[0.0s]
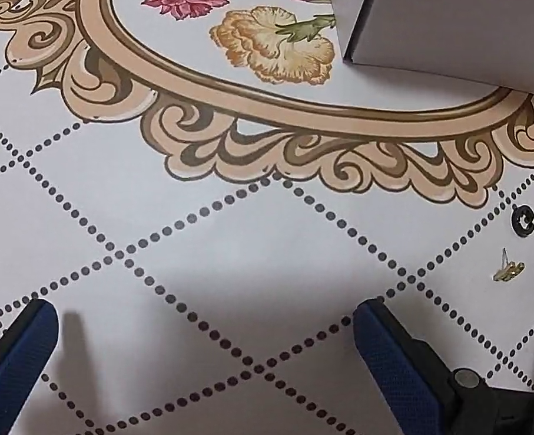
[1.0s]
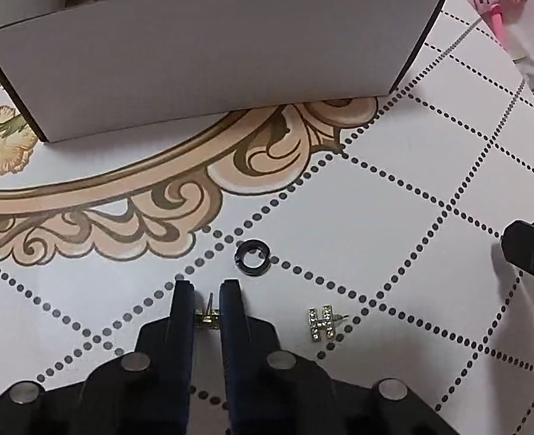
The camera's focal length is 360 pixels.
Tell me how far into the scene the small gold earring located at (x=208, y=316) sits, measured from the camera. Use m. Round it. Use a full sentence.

Seen from the camera, the small gold earring located at (x=208, y=316) lies at a depth of 0.13 m.

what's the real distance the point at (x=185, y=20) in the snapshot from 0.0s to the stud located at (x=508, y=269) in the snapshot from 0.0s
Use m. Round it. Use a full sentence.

The point at (x=185, y=20) in the snapshot from 0.0s and the stud located at (x=508, y=269) in the snapshot from 0.0s sit about 0.18 m from each other.

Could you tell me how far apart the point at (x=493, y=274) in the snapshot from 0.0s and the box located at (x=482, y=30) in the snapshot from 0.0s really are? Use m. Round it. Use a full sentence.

The segment joining the point at (x=493, y=274) in the snapshot from 0.0s and the box located at (x=482, y=30) in the snapshot from 0.0s has a length of 0.10 m.

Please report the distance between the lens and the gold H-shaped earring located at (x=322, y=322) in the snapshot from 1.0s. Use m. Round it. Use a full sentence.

The gold H-shaped earring located at (x=322, y=322) in the snapshot from 1.0s sits 0.13 m from the camera.

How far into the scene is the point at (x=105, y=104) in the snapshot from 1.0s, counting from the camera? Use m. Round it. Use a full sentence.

The point at (x=105, y=104) in the snapshot from 1.0s appears at a camera distance of 0.13 m.

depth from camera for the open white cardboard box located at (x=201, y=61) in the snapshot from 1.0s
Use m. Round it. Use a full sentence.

The picture puts the open white cardboard box located at (x=201, y=61) in the snapshot from 1.0s at a depth of 0.12 m.

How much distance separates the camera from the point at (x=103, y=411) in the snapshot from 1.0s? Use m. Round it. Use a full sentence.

The point at (x=103, y=411) in the snapshot from 1.0s lies at roughly 0.06 m from the camera.

